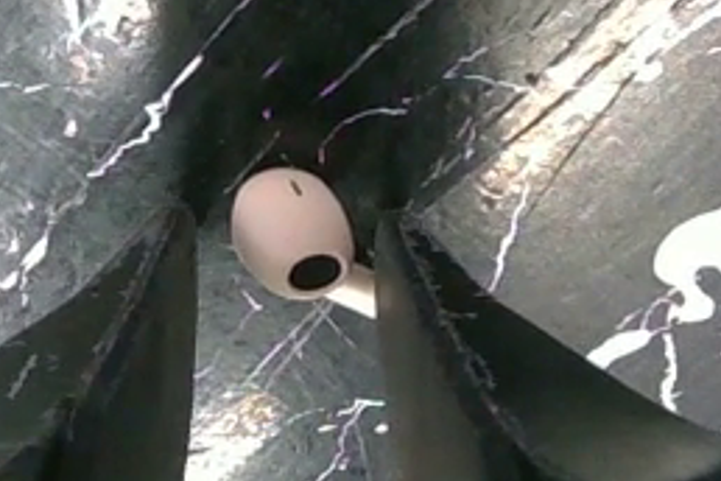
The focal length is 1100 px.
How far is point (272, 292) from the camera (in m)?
0.16
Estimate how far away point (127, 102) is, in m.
0.15
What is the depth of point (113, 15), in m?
0.14
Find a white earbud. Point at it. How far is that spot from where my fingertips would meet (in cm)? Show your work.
Where the fingertips would meet: pixel (277, 227), depth ≈ 14.9 cm
White earbud: pixel (289, 219), depth ≈ 14.3 cm
Ahead = object depth − fingertip depth = 14.3 − 14.9 = -0.6 cm
Right of the fingertips ≈ 0.2 cm
Down from the fingertips ≈ -0.2 cm
Total distance = √(ahead² + right² + down²) = √((-0.6)² + 0.2² + (-0.2)²) = 0.7 cm
